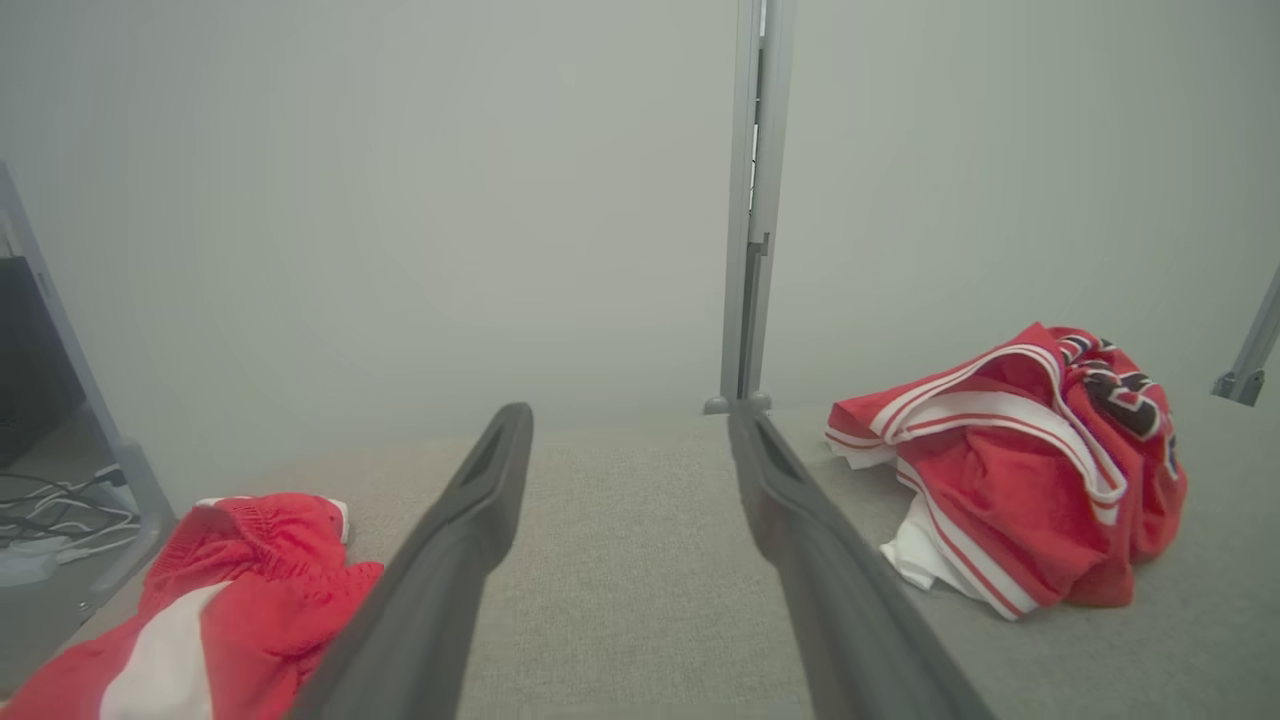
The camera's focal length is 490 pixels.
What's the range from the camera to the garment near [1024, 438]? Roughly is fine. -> I'd estimate 10 in.
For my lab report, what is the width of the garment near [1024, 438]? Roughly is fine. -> Best guess: 6 in.
